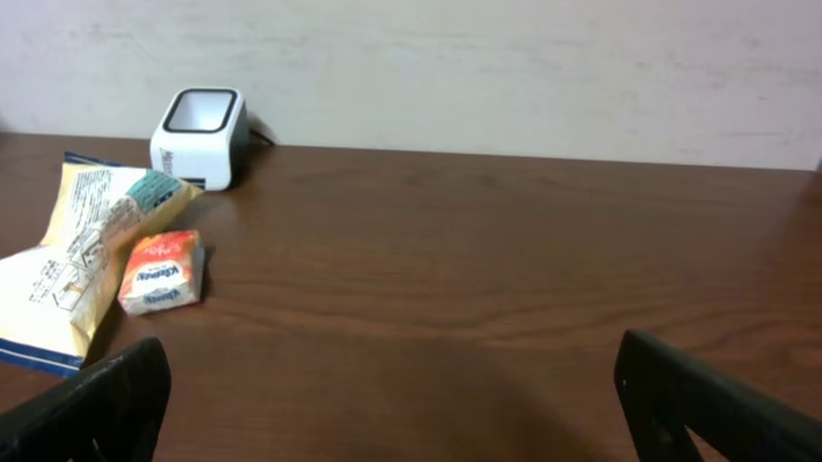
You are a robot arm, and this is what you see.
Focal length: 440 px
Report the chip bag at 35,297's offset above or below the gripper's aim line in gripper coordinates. down 0.093 m
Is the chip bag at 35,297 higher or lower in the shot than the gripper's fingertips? higher
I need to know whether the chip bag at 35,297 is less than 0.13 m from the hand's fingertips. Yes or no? no
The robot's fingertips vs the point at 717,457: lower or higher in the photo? higher
